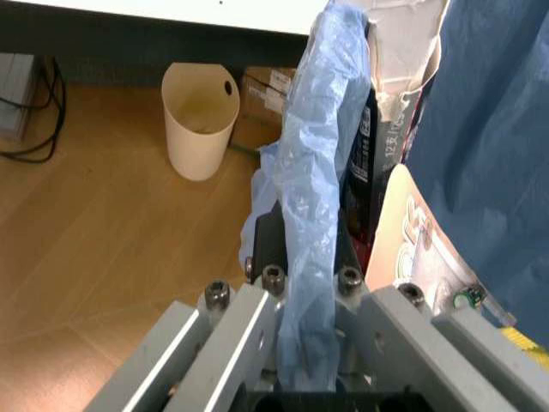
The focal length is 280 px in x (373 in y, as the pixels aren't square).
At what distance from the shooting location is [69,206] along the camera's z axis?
810mm

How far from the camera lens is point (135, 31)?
183 millimetres

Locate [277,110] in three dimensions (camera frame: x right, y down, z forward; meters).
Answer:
(0.019, -0.247, 0.950)

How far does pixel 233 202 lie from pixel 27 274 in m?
0.589

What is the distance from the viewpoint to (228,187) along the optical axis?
3.292 ft

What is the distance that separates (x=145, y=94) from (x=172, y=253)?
46.6 cm

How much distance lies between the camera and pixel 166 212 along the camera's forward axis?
35.42 inches

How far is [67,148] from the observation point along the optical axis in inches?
33.87

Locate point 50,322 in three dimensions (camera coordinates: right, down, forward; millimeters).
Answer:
(-571, 223, 711)

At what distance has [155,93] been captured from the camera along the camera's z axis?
3.369 feet

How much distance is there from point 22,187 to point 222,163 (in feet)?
1.918

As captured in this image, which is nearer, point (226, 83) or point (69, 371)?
point (69, 371)

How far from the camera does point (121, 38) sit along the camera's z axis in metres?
0.184

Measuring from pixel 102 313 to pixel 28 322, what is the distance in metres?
0.161

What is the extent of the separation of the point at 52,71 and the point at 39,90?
0.219ft

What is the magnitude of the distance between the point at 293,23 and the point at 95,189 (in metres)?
0.847

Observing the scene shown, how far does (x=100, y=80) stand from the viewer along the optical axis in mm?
961

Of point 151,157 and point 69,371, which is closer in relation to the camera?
point 69,371

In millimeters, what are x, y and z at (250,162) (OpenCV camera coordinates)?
(-84, -127, 1068)

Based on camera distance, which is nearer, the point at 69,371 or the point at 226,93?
the point at 69,371

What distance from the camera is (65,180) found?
2.721 feet
